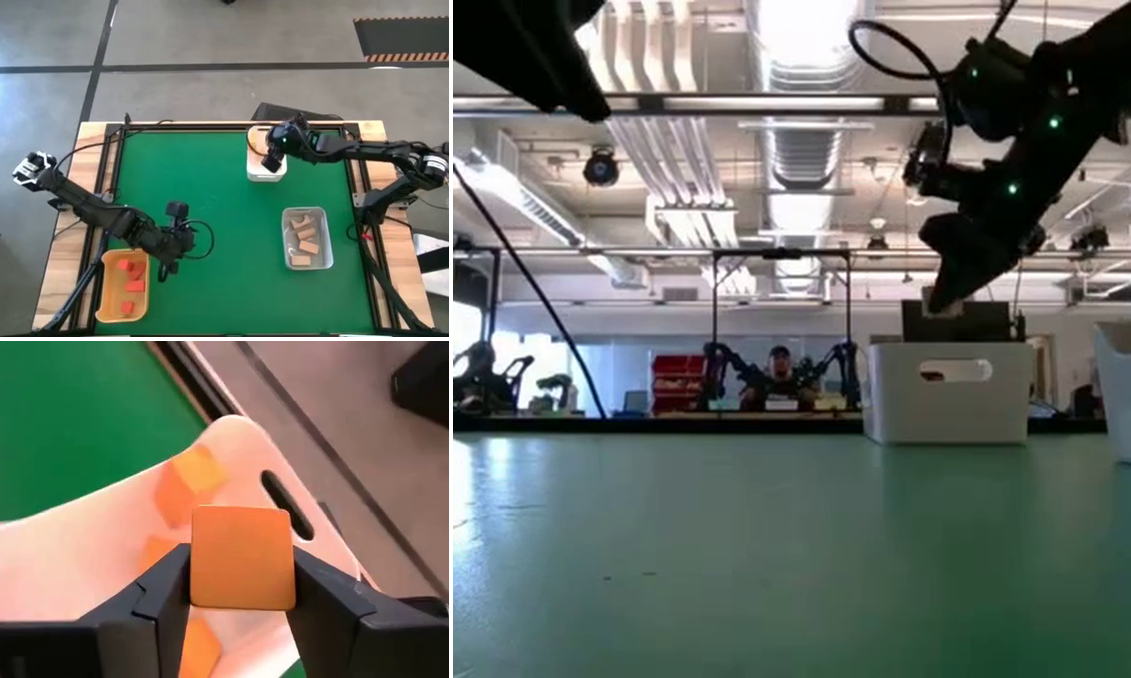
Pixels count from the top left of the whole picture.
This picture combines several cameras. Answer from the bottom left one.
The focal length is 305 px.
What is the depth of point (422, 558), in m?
1.470
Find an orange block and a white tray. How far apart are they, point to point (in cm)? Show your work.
Orange block: at (241, 558), depth ~ 8.9 cm
White tray: at (26, 566), depth ~ 17.7 cm
Gap across the image ~ 11.9 cm
Depth gap = 17.7 - 8.9 = 8.8 cm
Straight-line distance = sqrt(gap across the image**2 + depth gap**2) = sqrt(11.9**2 + 8.8**2) = 14.8 cm
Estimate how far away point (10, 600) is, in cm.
17.7
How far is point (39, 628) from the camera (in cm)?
3.5
